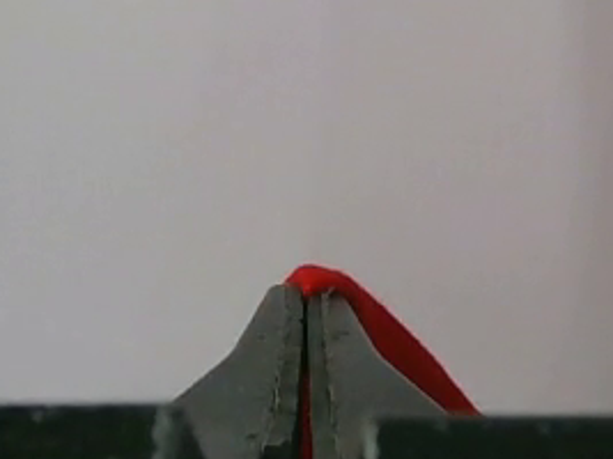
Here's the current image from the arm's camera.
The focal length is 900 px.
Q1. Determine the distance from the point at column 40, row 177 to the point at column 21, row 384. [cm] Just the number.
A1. 27.1

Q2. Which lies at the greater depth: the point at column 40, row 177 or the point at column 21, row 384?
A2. point at column 21, row 384

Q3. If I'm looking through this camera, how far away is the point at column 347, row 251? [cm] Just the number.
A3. 60.6

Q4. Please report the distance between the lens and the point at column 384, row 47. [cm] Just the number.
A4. 49.1

